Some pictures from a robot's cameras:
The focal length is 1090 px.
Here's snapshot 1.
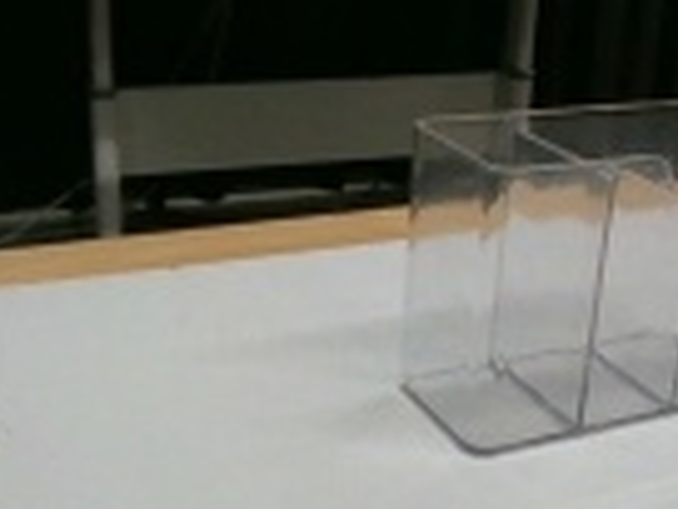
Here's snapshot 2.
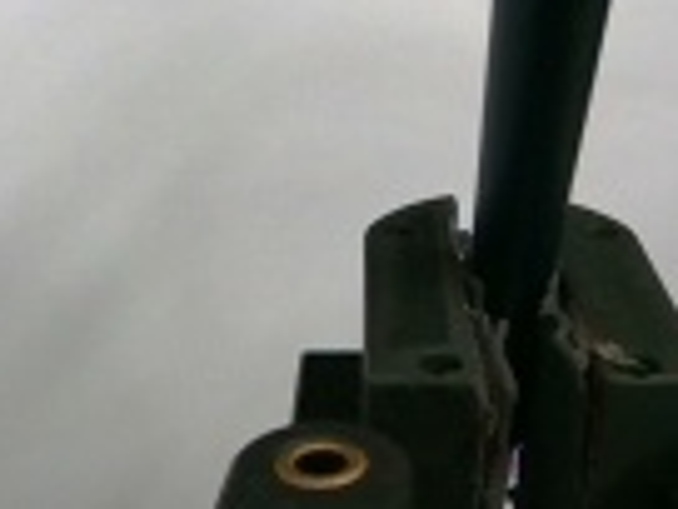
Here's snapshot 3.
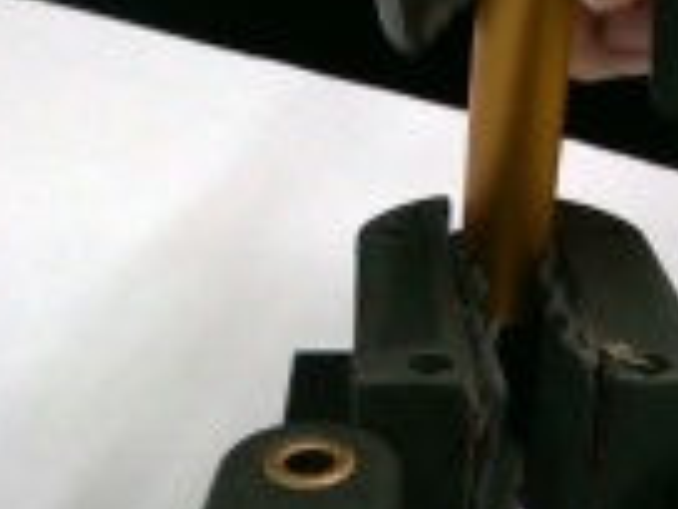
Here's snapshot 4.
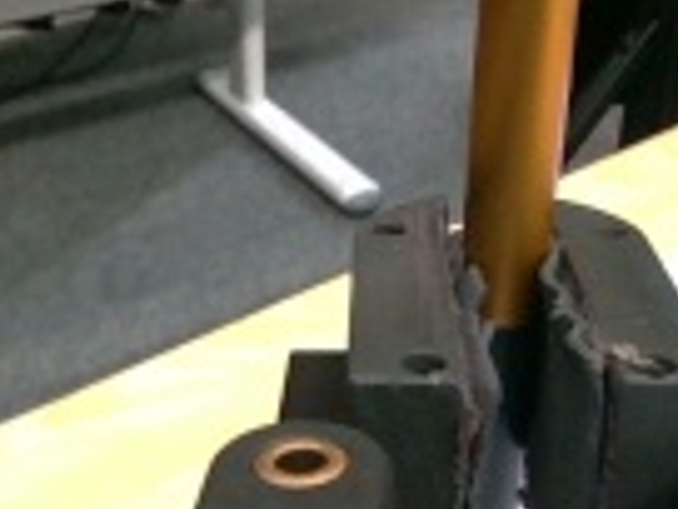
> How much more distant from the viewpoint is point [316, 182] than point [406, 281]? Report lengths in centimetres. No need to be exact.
162 centimetres
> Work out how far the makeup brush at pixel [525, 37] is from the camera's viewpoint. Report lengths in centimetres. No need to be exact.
9 centimetres
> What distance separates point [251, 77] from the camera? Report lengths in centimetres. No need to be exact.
185 centimetres
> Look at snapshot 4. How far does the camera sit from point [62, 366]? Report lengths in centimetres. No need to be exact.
139 centimetres
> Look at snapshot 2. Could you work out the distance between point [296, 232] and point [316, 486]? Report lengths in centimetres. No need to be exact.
20 centimetres
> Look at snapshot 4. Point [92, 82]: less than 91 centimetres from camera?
no
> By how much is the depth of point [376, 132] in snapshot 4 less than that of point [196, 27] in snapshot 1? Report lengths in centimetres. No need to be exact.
29 centimetres
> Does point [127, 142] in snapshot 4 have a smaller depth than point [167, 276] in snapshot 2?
no
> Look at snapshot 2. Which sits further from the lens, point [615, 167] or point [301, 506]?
point [615, 167]
